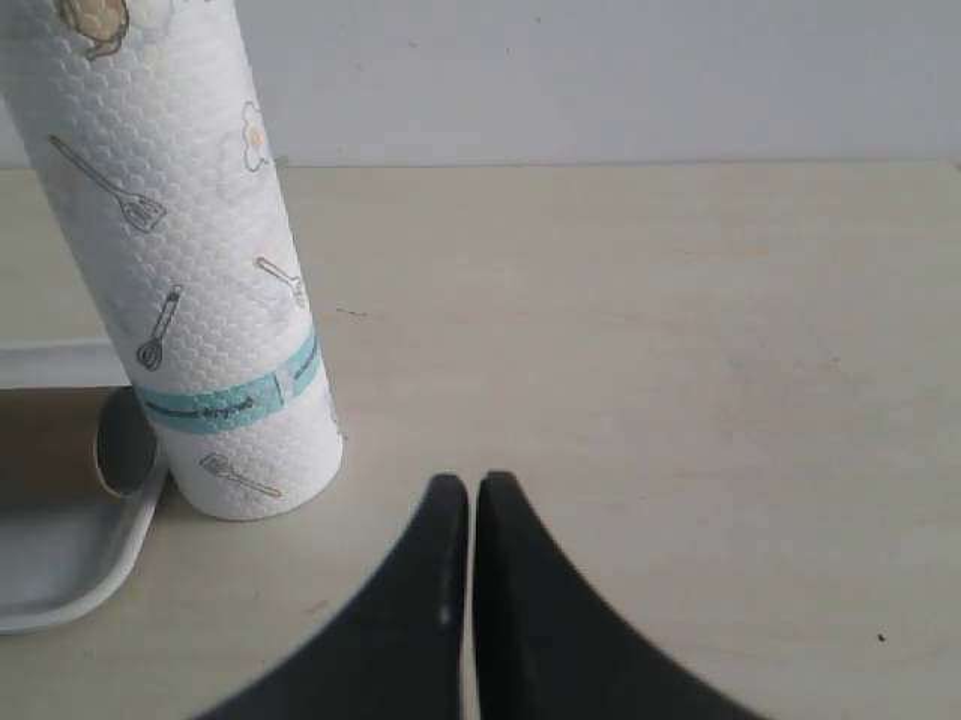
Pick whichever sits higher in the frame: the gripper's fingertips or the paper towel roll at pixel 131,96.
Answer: the paper towel roll at pixel 131,96
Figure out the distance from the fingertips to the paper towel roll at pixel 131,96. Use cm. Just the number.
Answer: 18.5
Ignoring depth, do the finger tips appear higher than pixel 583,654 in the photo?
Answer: yes
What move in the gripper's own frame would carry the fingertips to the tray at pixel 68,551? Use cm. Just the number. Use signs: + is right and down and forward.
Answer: (-18.0, +13.8, +17.8)
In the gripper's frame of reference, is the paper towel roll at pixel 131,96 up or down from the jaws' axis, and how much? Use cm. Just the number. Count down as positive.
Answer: -5.9
